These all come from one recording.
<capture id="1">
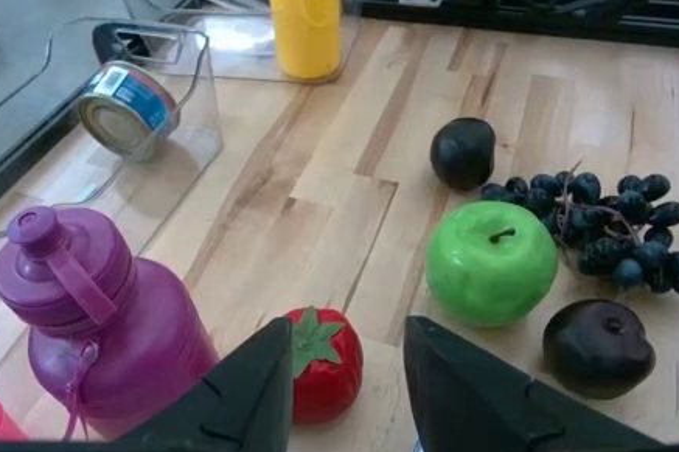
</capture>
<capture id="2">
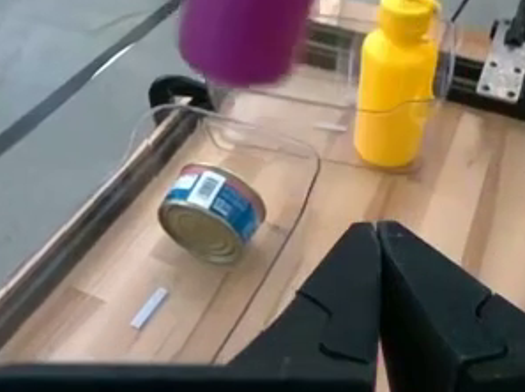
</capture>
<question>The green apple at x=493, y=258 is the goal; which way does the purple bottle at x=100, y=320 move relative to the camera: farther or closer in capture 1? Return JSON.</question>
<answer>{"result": "farther"}</answer>
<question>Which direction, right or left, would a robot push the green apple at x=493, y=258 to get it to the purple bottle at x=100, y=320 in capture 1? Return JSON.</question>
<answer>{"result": "left"}</answer>
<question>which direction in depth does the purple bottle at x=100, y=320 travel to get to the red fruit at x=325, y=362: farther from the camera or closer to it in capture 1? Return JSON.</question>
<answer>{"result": "farther"}</answer>
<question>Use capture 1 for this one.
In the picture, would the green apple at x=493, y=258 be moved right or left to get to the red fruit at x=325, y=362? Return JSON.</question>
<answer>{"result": "left"}</answer>
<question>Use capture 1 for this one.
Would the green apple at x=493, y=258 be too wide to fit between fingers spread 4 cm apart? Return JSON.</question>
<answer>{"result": true}</answer>
